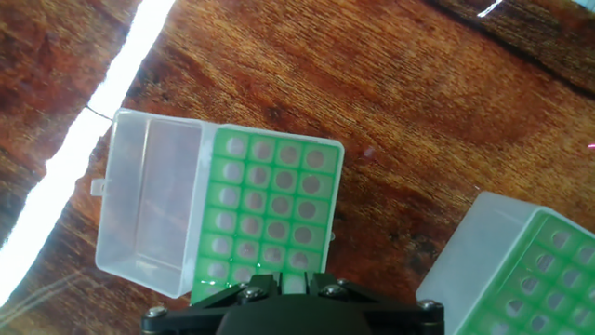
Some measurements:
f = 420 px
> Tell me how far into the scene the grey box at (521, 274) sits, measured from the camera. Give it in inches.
10.1
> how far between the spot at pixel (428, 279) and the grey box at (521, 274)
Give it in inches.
5.3
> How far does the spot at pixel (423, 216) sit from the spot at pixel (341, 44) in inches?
7.0
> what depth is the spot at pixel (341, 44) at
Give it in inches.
15.5
